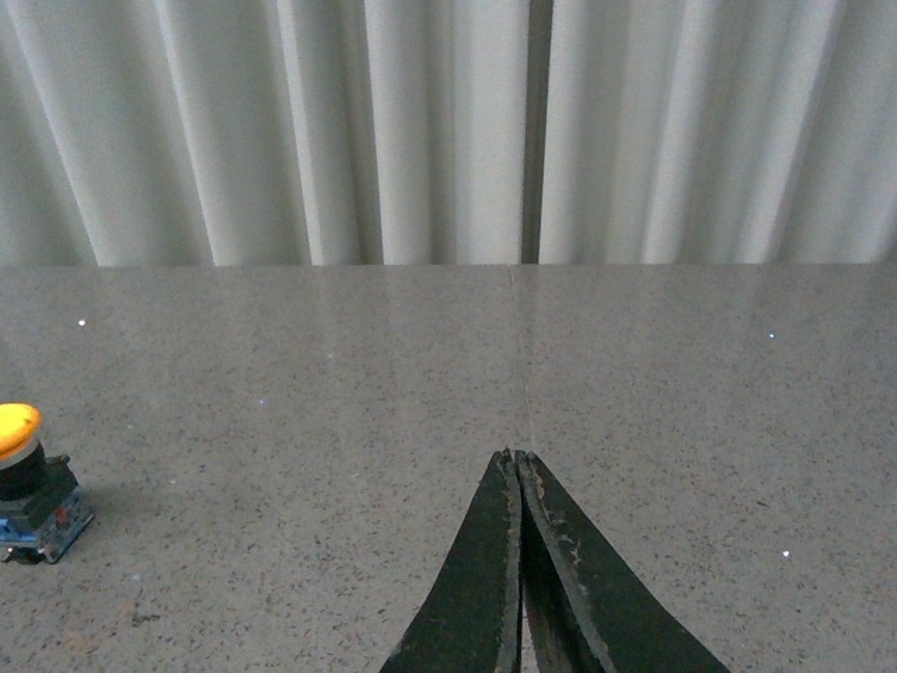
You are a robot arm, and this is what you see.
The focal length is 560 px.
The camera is 23.7 cm above the table.
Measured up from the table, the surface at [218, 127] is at 15.5 cm.
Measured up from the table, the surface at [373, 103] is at 17.4 cm.
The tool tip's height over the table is 16.9 cm.
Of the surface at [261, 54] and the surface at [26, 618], the surface at [26, 618] is lower.
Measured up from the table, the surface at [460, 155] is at 11.9 cm.
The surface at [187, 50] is 22.7 cm above the table.
